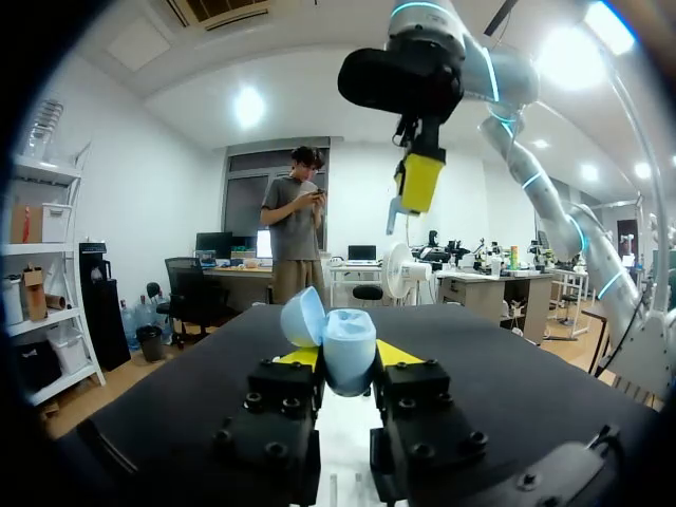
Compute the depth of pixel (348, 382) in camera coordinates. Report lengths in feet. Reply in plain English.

The distance between the camera and pixel (348, 382) comes out to 0.3 ft.

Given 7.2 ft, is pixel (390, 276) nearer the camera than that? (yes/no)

yes

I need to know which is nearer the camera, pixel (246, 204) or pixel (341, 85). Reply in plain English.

Between pixel (246, 204) and pixel (341, 85), the one more in the foreground is pixel (341, 85).

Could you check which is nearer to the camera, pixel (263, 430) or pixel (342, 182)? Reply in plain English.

Looking at pixel (263, 430) and pixel (342, 182), what sits nearer the lens is pixel (263, 430).

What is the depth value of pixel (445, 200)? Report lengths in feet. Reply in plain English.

The camera sees pixel (445, 200) at a depth of 8.8 ft.

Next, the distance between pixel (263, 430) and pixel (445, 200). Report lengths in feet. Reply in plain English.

The distance separating pixel (263, 430) and pixel (445, 200) is roughly 10.0 ft.

